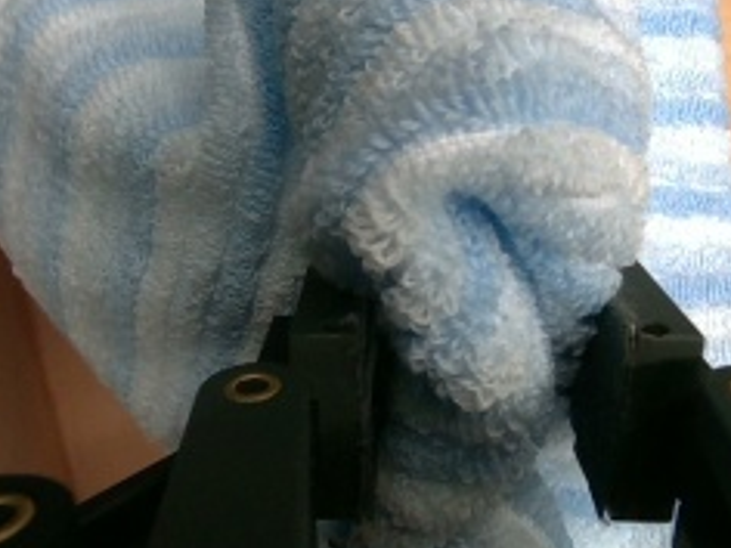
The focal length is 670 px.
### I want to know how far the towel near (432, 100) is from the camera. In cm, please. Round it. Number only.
7

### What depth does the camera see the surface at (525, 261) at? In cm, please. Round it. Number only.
8

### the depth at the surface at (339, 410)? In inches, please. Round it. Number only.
3

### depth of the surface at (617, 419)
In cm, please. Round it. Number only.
7

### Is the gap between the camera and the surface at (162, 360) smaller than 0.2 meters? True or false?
true

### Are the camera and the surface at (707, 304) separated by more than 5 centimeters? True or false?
true

